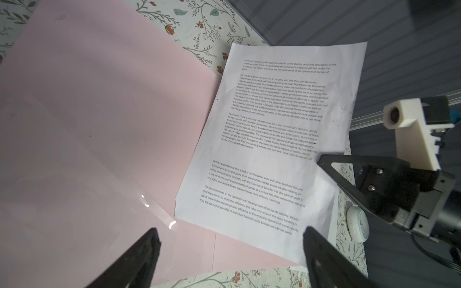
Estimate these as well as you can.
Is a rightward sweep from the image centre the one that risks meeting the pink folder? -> No.
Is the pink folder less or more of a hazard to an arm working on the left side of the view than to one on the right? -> More.
